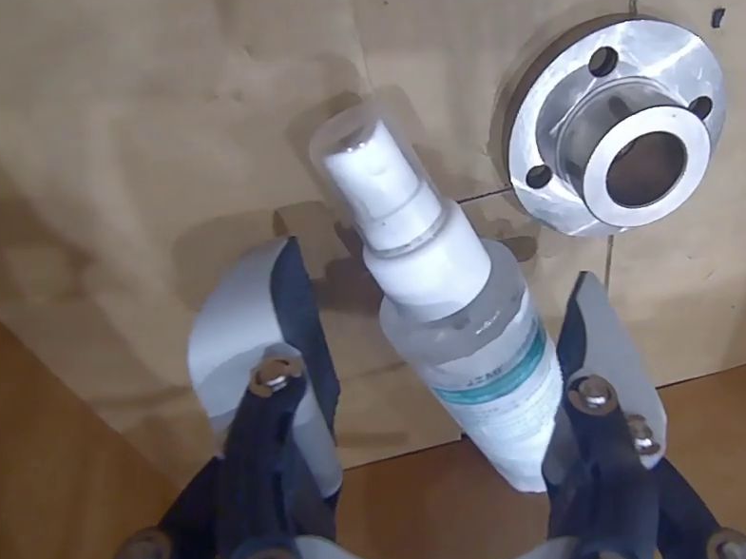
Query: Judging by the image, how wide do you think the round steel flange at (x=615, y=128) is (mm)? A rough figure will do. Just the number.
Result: 62
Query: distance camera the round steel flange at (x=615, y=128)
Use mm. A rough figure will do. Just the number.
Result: 106
